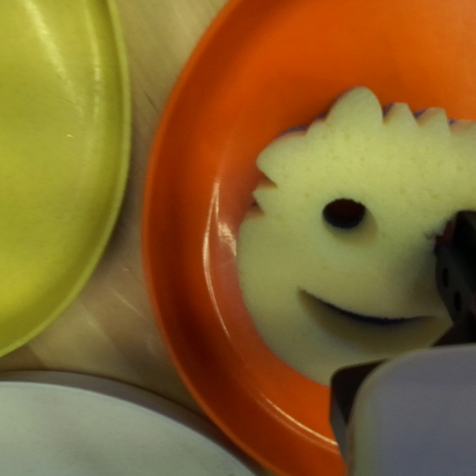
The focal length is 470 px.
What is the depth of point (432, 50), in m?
0.170
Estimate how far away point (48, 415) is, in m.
0.226
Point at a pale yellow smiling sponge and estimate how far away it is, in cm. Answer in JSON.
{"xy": [414, 167], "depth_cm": 14.1}
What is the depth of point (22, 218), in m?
0.190
